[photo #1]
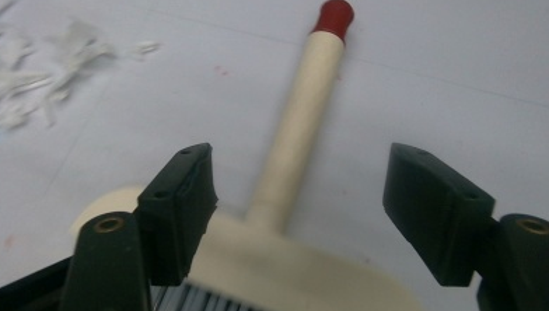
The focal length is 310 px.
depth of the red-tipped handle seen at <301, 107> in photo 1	0.170 m
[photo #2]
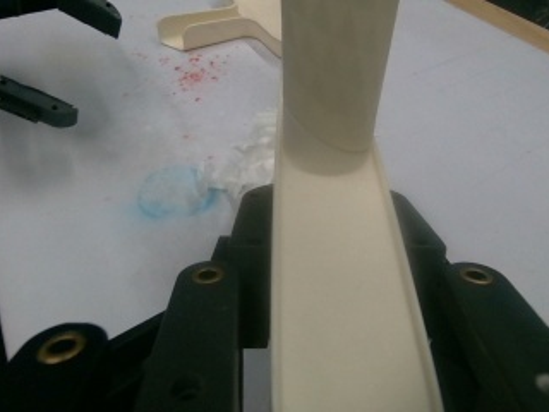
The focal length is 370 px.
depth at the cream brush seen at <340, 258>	0.080 m
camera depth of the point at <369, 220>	0.086 m
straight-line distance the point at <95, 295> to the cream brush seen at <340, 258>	0.160 m
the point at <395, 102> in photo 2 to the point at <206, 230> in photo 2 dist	0.192 m
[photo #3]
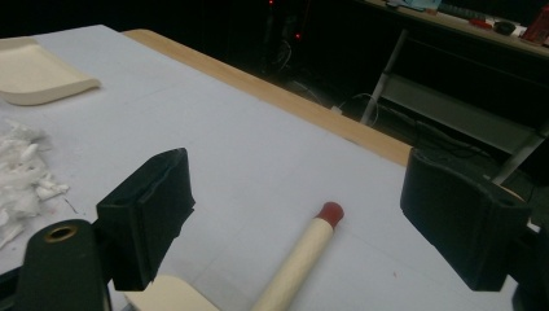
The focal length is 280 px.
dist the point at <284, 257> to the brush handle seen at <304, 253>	0.021 m
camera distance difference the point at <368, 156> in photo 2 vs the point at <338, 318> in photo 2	0.027 m
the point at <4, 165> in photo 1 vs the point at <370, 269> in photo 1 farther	the point at <4, 165> in photo 1
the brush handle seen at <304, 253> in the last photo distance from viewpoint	0.232 m
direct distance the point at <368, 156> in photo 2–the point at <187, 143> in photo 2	0.193 m
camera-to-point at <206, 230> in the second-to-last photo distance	0.221 m
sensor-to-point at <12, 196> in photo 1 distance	0.163 m
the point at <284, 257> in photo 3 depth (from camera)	0.244 m
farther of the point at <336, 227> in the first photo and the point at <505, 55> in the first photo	the point at <505, 55> in the first photo
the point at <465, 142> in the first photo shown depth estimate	0.175 m
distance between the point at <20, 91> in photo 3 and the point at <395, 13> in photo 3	1.038 m
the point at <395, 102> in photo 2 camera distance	0.305 m
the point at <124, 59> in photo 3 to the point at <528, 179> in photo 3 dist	2.019 m
